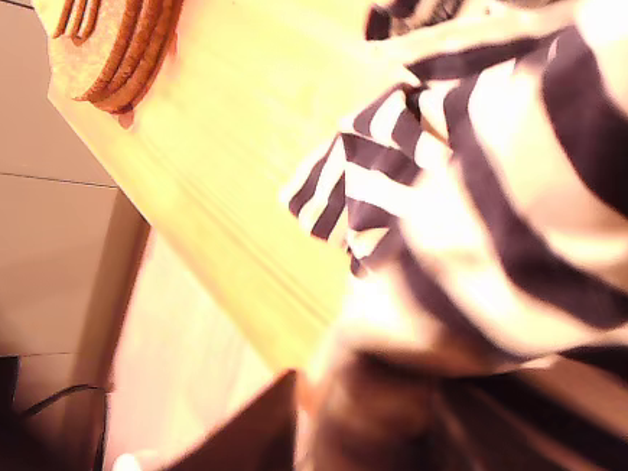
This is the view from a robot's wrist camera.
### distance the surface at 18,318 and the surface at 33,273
It's about 17.5 centimetres.

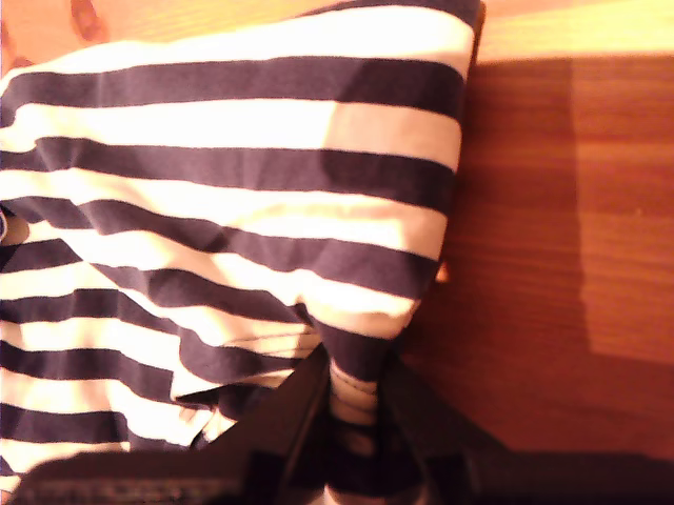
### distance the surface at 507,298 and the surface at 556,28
It's about 6.5 centimetres.

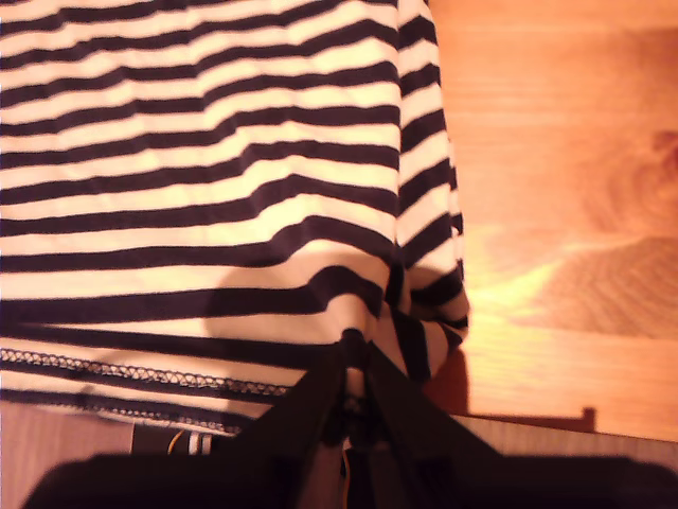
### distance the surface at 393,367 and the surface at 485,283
It's about 11.6 centimetres.

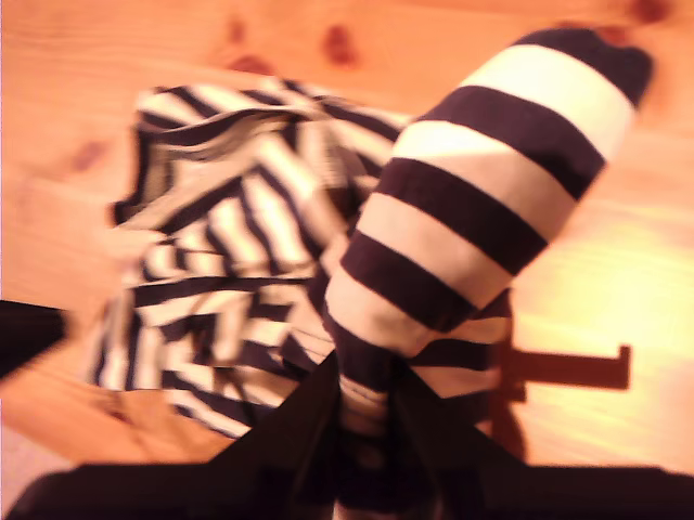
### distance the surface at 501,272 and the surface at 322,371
It's about 4.7 centimetres.

